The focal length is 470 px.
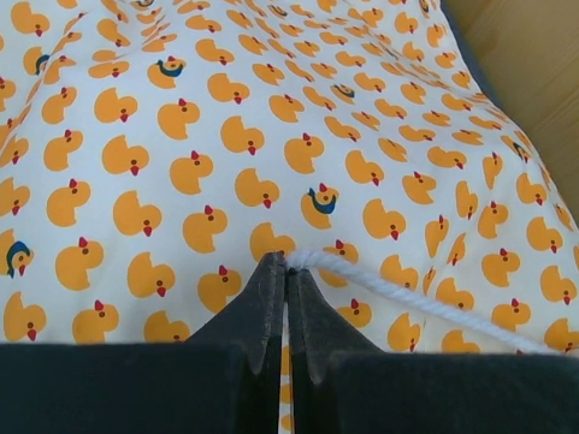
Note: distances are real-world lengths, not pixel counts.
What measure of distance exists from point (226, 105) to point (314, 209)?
0.05m

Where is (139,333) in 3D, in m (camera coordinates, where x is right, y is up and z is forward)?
(-0.047, -0.036, 0.147)

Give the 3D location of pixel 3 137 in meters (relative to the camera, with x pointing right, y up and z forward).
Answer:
(-0.122, 0.034, 0.198)

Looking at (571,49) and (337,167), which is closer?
(337,167)

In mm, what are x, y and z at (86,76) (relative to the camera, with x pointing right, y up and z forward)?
(-75, 52, 171)

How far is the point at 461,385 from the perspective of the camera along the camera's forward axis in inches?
1.30

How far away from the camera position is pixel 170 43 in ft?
0.62

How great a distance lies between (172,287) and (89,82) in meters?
0.08

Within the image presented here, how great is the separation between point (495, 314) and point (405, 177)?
0.226 feet

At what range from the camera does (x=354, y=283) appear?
165 mm

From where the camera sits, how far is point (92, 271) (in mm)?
145

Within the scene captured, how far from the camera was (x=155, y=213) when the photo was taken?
0.505 feet

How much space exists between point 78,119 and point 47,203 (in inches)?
1.29

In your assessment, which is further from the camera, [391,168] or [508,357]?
[391,168]

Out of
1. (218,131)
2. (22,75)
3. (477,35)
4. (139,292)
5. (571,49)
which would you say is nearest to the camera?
(139,292)

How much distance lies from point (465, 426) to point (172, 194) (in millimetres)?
138

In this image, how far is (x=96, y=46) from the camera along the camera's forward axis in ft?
0.62

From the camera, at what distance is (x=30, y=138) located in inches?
6.35

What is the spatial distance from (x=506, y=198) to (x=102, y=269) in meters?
0.17

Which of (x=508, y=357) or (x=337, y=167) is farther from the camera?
(x=337, y=167)

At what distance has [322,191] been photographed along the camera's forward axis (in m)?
0.17

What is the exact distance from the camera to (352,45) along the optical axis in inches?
10.35

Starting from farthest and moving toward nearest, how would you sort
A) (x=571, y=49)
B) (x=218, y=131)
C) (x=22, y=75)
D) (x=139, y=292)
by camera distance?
(x=571, y=49), (x=22, y=75), (x=218, y=131), (x=139, y=292)
